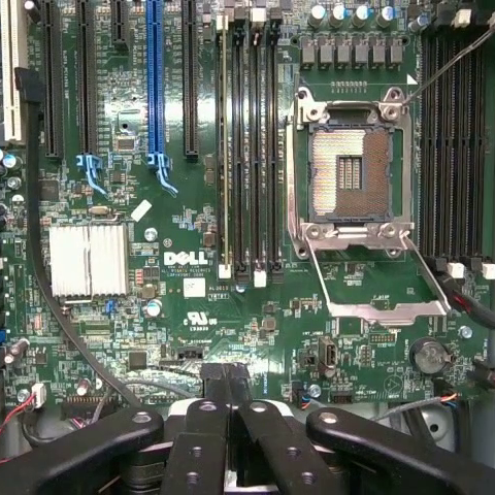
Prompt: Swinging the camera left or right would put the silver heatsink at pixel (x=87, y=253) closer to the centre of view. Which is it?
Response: left

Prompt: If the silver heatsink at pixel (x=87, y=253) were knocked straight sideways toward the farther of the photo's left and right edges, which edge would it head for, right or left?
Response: right

